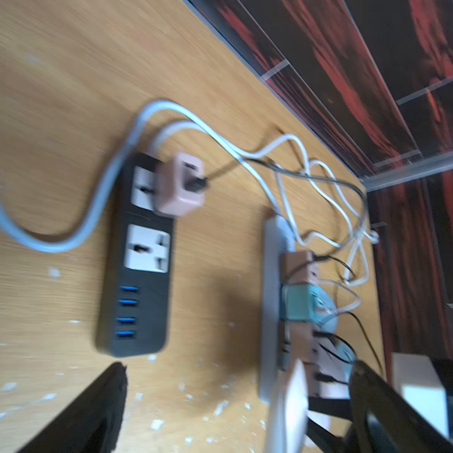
<question>find the forward offset of the white power strip at (273, 306) from the fingertips along the approach axis
Answer in a sentence.</question>
<answer>Only counting the approach direction, the white power strip at (273, 306) is forward of the fingertip plane by 0.189 meters.</answer>
<question>Relative to the TCP, is the white power strip at (273, 306) off to the right? Yes or no?</question>
<answer>Yes.</answer>
